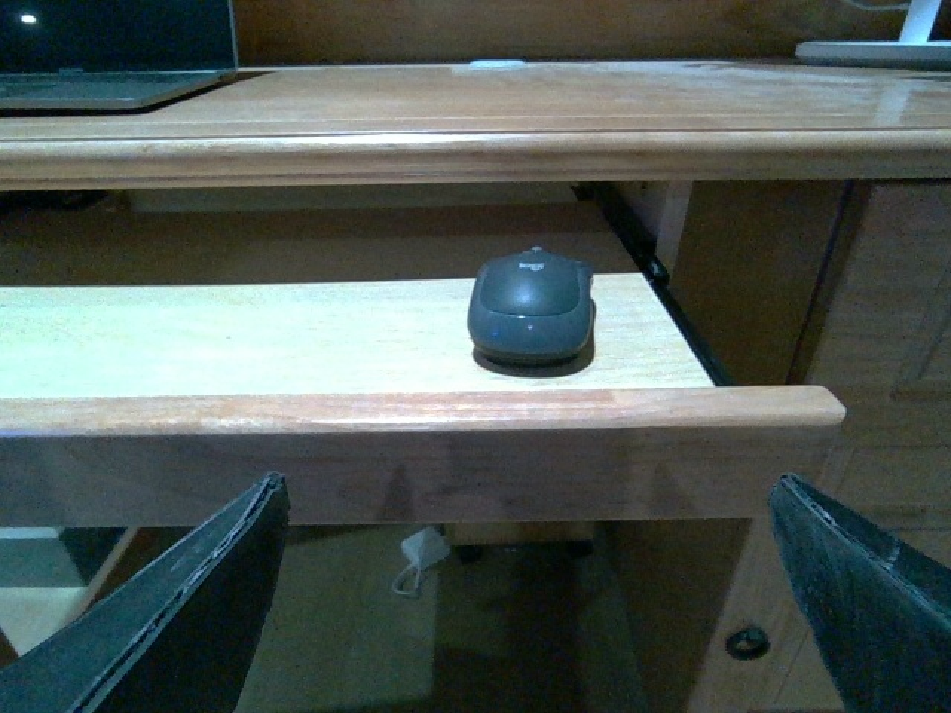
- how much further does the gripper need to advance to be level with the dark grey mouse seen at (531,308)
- It's 15.5 cm.
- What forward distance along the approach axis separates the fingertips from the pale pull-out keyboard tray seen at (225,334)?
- 19.2 cm.
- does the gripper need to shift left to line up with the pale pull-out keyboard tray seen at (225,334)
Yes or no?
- yes
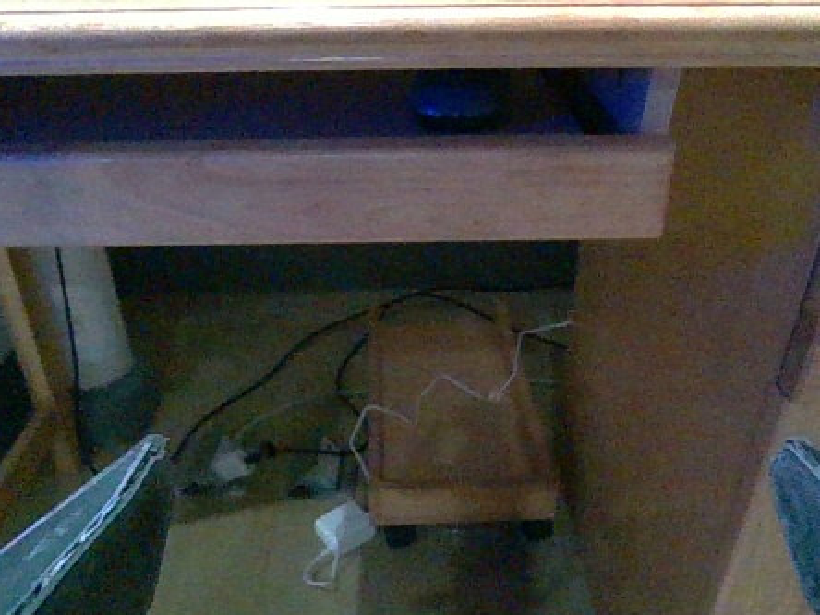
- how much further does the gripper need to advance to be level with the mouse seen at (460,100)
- It's 29.0 cm.
